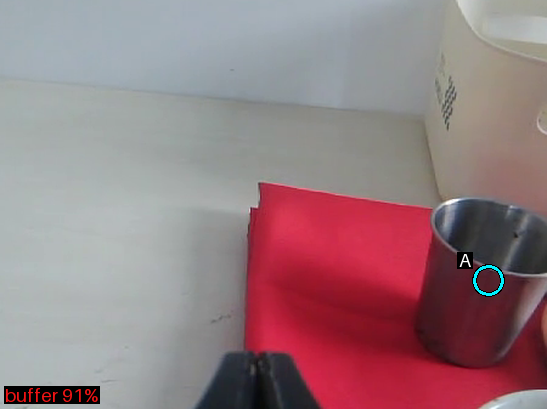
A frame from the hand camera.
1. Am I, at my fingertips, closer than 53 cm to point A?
yes
